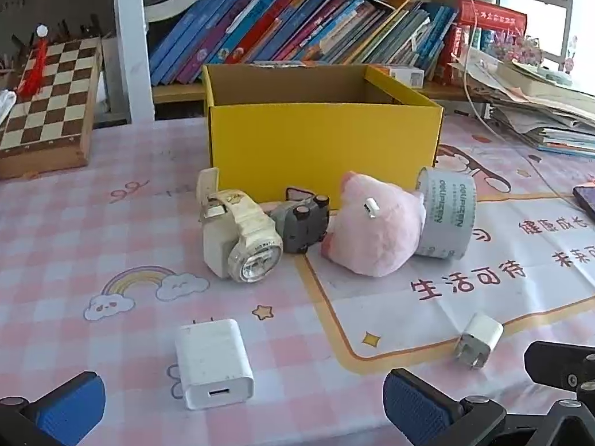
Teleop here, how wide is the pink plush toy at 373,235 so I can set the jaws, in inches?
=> Probably around 3 in.
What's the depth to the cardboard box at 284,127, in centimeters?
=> Maybe 38 cm.
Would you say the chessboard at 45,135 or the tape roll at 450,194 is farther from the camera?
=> Looks like the chessboard.
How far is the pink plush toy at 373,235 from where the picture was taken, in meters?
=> The camera is 0.32 m from the pink plush toy at 373,235.
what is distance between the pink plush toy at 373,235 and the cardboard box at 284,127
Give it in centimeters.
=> About 14 cm apart.
